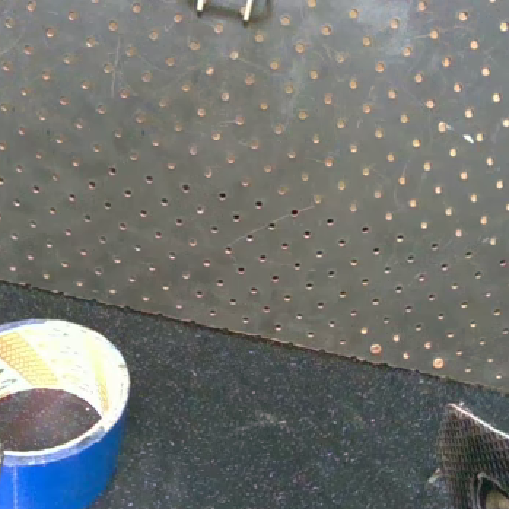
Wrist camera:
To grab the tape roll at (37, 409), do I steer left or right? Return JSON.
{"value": "left"}

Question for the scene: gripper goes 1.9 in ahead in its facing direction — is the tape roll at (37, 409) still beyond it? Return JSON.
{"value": true}

